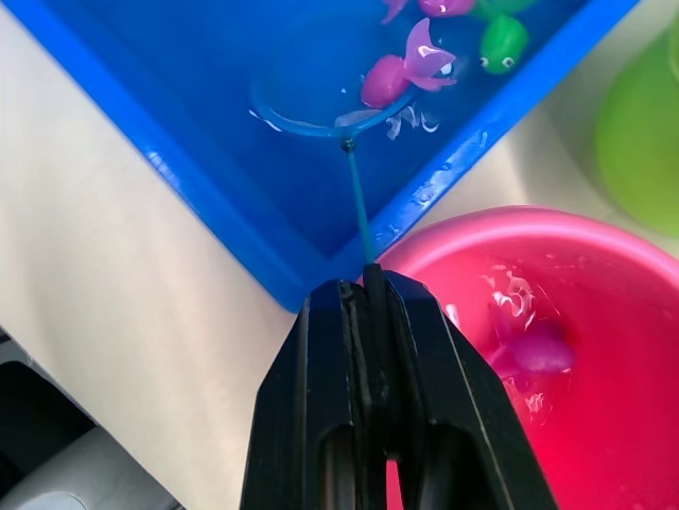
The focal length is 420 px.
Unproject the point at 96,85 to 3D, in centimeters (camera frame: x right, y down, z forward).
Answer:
(-8.0, -5.4, 13.4)

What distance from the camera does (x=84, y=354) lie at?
0.204 metres

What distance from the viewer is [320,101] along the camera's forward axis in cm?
18.3

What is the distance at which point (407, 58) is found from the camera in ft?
0.559

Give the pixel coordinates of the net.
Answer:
(324,112)

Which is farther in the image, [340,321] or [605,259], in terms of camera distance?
[605,259]

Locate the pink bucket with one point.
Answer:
(594,320)

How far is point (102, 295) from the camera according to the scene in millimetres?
206

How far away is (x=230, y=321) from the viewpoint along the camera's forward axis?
0.649 feet

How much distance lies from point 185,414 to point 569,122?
221 mm

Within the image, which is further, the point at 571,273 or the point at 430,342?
the point at 571,273

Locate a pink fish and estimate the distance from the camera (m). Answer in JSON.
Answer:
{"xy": [408, 69], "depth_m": 0.169}

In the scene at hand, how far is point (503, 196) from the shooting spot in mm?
182

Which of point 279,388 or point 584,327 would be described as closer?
point 279,388

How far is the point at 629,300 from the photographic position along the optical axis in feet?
0.437

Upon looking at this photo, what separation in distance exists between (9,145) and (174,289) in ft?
0.389

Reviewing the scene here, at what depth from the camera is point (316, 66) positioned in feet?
0.605

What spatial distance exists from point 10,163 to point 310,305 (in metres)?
0.224

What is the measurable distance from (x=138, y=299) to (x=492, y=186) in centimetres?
17.6

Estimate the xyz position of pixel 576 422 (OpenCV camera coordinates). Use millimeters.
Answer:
(94, 67, 163)
